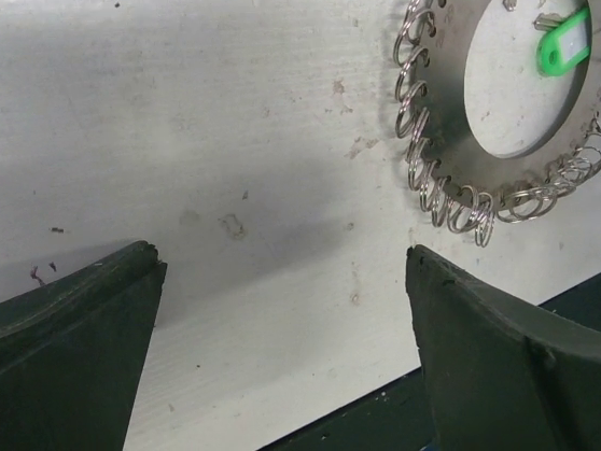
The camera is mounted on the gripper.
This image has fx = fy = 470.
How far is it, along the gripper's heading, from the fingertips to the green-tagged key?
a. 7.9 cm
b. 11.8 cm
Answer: b
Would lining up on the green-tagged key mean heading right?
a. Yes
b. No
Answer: a
